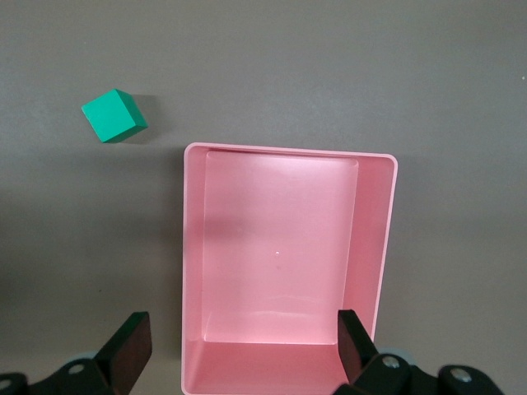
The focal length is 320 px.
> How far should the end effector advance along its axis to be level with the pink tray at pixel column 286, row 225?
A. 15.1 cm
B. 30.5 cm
B
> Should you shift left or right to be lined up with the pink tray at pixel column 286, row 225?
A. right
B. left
A
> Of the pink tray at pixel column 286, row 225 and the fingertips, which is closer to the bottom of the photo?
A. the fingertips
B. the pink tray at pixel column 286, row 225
A
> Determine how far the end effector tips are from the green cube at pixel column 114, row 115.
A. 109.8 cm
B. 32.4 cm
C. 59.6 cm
B
